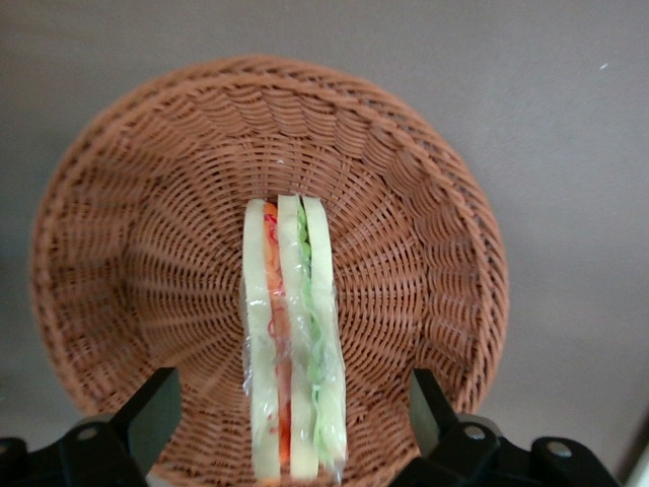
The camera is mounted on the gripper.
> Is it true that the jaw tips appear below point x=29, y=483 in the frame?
no
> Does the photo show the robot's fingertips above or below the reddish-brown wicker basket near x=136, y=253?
below
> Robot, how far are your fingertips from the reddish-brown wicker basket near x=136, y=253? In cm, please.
18
